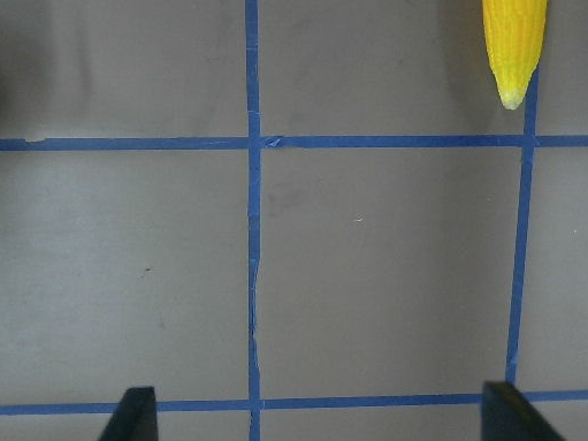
i need the depth for the point at <514, 425>
=> roughly 0.128m
What is the distance between the camera and the point at <566, 88>?
=> roughly 0.459m
How far into the scene is the point at <189, 299>, counting from the camera?
=> roughly 0.473m
is the point at <168, 366> further away than 0.21m from cam
Reply YES or NO.
=> YES
